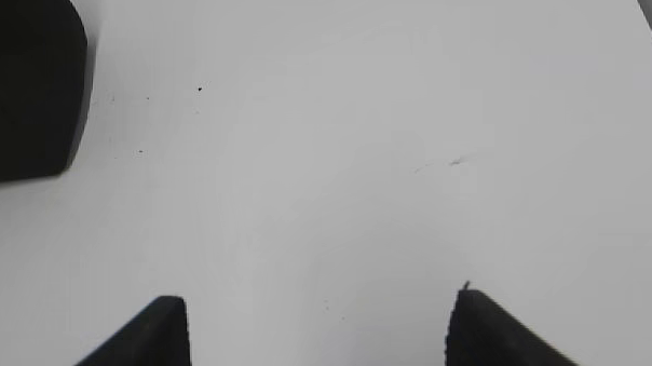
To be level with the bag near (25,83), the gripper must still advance 11.5 in.
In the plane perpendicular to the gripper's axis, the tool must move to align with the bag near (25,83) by 8.0 in left and 0.3 in up.
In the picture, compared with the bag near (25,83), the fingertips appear lower.
